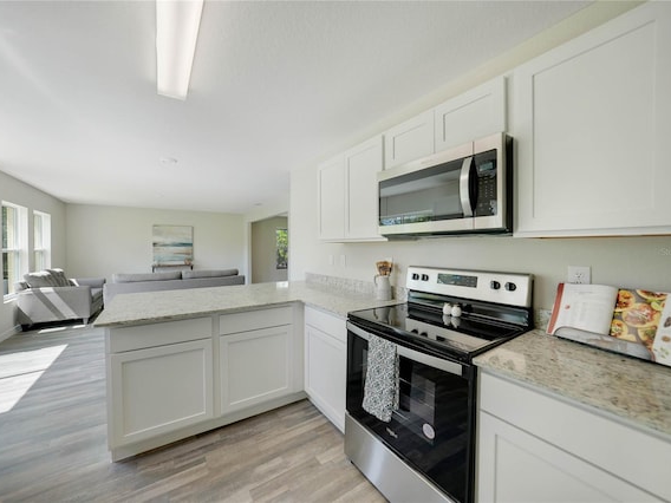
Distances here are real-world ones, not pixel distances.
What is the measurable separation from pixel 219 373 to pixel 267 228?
268 inches

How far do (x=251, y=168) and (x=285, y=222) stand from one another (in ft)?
16.3

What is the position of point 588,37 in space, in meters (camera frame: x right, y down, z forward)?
(0.98, -0.83, 1.10)

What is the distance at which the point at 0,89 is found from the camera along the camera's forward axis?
1699 mm

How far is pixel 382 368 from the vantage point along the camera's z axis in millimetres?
1426

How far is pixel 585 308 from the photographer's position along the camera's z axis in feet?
4.05

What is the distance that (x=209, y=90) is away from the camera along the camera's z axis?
5.90 feet

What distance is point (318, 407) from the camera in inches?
86.0

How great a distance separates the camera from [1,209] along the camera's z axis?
11.7 ft

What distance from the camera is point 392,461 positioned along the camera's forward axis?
139cm

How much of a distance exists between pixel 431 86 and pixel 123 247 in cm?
782

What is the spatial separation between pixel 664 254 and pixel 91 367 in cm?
444

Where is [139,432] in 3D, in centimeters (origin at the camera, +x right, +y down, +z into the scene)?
(-120, 111, 161)

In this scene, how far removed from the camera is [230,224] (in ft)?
26.7

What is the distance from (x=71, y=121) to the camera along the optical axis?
2.16m

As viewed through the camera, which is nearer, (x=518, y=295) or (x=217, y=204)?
(x=518, y=295)

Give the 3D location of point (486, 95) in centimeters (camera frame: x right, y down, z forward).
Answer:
(76, -79, 140)

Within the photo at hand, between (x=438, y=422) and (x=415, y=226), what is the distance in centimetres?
100

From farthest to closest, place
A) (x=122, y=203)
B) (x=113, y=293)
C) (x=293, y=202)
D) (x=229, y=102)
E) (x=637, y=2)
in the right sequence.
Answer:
(x=122, y=203), (x=113, y=293), (x=293, y=202), (x=229, y=102), (x=637, y=2)

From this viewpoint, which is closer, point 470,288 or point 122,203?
point 470,288

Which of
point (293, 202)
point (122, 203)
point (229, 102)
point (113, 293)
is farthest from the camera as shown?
point (122, 203)

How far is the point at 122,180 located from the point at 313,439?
454 centimetres

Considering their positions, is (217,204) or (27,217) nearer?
(27,217)
